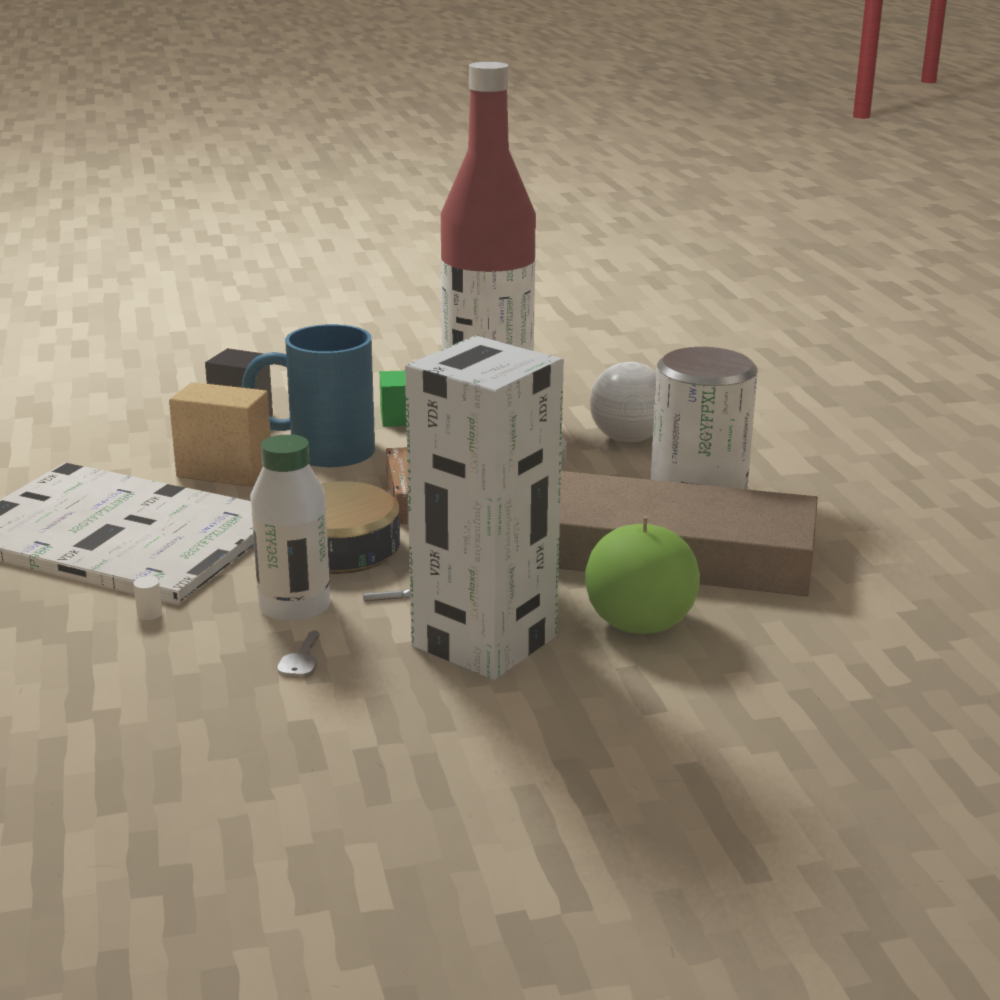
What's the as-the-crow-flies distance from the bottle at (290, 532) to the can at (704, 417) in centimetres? 32.2 cm.
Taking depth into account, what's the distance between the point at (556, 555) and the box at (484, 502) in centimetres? 8.7 cm.
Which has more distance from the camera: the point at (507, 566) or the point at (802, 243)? The point at (802, 243).
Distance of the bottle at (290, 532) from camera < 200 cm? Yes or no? Yes.
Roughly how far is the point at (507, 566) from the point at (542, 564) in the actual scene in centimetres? 3.9 cm.
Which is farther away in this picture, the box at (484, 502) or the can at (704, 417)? The can.
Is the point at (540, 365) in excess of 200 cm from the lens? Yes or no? No.
